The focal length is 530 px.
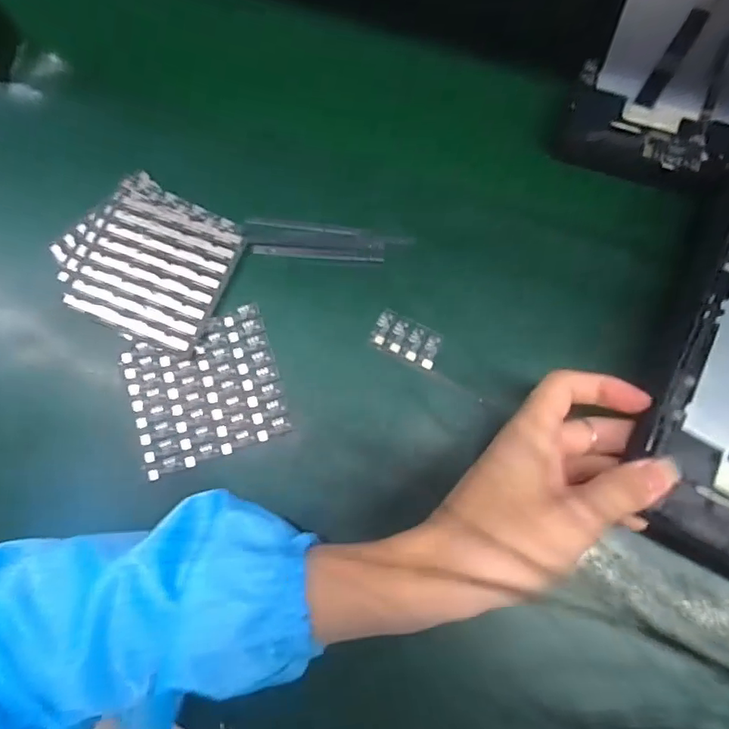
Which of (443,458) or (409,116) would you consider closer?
(443,458)

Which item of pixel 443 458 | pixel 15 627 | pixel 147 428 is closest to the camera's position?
pixel 15 627

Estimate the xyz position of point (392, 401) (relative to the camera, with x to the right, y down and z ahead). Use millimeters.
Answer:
(19, 25, 345)

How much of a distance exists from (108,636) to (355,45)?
427mm

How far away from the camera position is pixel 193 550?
0.826 feet

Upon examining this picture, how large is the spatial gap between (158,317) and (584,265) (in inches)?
11.77

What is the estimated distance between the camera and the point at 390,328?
0.359m

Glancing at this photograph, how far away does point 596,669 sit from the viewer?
0.307 metres

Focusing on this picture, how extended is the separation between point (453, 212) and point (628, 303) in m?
0.138

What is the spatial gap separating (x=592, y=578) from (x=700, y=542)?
75 millimetres

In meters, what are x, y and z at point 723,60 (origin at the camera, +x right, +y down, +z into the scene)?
(0.261, -0.221, 0.382)

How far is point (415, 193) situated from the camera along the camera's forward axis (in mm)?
402

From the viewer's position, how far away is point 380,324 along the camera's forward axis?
0.360 metres

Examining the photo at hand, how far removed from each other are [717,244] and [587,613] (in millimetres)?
234

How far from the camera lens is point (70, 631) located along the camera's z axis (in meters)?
0.231

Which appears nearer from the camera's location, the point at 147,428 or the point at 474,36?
the point at 147,428

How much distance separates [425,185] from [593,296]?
0.487ft

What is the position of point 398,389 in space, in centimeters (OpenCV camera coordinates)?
(2.3, 1.6, 34.8)

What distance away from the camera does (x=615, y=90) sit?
1.260ft

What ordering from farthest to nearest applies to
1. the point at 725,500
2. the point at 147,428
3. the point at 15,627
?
1. the point at 147,428
2. the point at 725,500
3. the point at 15,627

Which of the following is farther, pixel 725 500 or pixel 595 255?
pixel 595 255

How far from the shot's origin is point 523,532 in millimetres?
233

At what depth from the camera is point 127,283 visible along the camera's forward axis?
0.378m
